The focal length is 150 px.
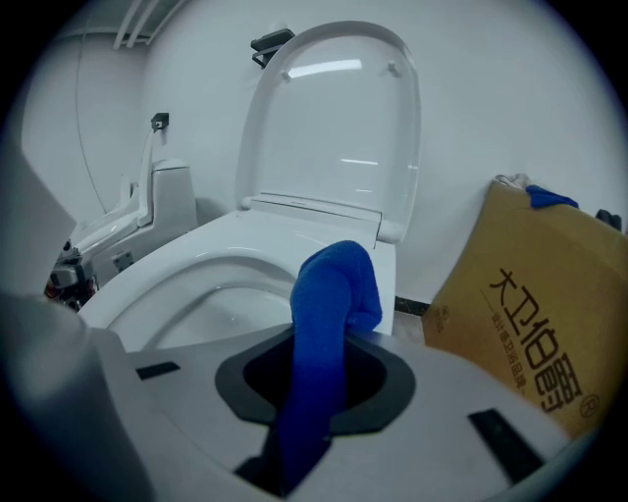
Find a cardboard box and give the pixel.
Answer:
(530,324)

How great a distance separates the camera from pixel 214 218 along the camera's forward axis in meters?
0.829

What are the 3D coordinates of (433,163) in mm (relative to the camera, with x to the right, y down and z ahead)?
(362, -278, 350)

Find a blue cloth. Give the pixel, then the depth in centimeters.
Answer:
(332,279), 9.0 centimeters

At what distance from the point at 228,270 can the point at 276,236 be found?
12.1cm

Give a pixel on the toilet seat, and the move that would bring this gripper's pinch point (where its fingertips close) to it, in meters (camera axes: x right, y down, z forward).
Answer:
[196,245], offset (-0.202, -0.064, 0.108)

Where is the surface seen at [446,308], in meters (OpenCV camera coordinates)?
(0.493, 0.215, 0.436)

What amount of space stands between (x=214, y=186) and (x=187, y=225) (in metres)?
0.288

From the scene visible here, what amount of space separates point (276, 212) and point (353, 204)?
16.8 cm

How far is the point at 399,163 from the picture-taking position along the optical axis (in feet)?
0.748

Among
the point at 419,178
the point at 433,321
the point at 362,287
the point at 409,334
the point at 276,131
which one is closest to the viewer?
the point at 362,287

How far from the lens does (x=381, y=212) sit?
26.8cm

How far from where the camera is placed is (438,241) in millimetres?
452

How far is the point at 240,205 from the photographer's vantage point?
0.350 meters

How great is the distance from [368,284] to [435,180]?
500 millimetres

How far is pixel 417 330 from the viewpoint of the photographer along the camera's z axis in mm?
562

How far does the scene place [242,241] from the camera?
24.1cm

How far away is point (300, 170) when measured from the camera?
12.08 inches

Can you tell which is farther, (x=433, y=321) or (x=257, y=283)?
(x=433, y=321)

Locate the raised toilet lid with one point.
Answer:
[333,128]

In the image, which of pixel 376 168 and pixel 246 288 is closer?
pixel 376 168
